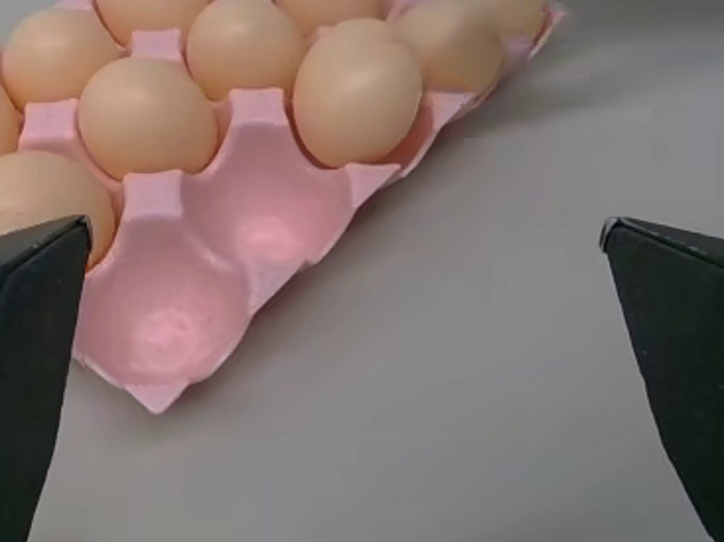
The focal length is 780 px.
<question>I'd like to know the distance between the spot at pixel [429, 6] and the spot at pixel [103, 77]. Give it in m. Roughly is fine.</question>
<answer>0.11 m.</answer>
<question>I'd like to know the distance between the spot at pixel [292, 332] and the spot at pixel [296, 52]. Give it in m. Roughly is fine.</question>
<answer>0.09 m.</answer>
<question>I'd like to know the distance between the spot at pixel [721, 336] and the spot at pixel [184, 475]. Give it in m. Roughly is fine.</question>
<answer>0.15 m.</answer>
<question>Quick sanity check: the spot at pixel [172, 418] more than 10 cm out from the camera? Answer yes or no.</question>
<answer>Yes.</answer>
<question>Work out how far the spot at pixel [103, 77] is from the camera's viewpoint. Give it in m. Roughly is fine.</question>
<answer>0.21 m.</answer>
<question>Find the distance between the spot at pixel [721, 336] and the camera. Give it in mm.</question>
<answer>84 mm.</answer>
